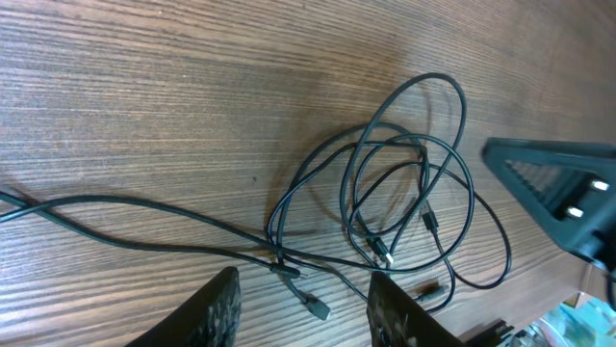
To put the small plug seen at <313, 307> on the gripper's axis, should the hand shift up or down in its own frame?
down
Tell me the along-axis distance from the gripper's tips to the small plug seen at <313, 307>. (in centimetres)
11.8
